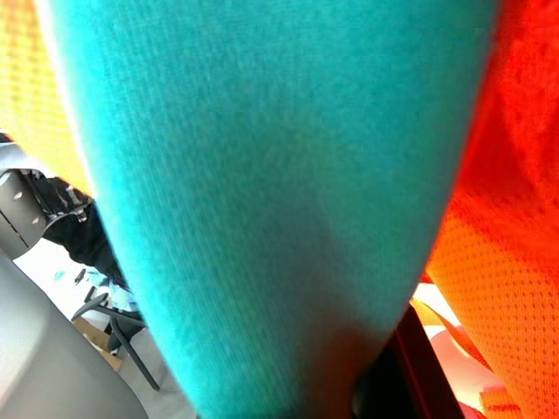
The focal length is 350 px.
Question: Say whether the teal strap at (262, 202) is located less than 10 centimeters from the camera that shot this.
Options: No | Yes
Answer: Yes

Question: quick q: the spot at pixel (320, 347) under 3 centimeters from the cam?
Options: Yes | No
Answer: No

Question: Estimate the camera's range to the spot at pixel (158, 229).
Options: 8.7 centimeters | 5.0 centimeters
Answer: 5.0 centimeters

